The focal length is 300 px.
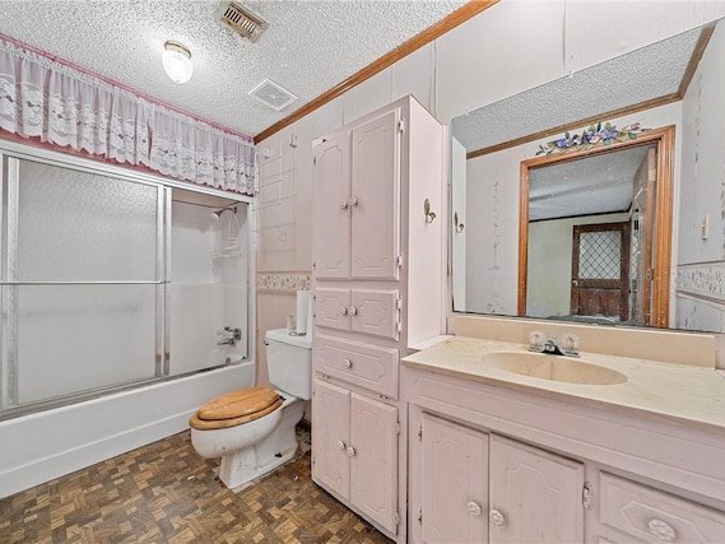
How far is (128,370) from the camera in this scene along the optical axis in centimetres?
220

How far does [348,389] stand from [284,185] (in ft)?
5.47

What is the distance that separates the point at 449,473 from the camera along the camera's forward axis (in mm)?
995

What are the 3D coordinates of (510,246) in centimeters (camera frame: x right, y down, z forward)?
(66, -11, 131)

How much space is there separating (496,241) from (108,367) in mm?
2666

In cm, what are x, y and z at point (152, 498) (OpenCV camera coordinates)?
(-104, 113, 152)

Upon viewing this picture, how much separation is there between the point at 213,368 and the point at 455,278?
2092 mm

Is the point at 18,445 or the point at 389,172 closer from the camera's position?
the point at 389,172

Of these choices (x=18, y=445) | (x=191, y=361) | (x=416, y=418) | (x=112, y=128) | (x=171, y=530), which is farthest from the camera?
(x=191, y=361)

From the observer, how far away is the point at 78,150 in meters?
1.81

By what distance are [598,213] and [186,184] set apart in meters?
2.56

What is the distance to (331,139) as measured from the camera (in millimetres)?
1458

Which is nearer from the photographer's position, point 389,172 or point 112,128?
point 389,172

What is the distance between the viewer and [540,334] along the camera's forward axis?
44.7 inches

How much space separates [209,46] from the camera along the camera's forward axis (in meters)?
1.60

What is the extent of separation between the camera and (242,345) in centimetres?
264

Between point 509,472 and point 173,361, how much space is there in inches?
95.9

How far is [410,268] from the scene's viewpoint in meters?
1.21

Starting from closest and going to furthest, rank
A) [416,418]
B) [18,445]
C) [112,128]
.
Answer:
[416,418], [18,445], [112,128]

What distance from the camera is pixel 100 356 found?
7.08 ft

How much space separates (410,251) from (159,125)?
204 cm

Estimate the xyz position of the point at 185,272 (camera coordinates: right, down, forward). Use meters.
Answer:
(-1.55, 0.00, 2.67)

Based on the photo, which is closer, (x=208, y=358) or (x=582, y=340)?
(x=582, y=340)
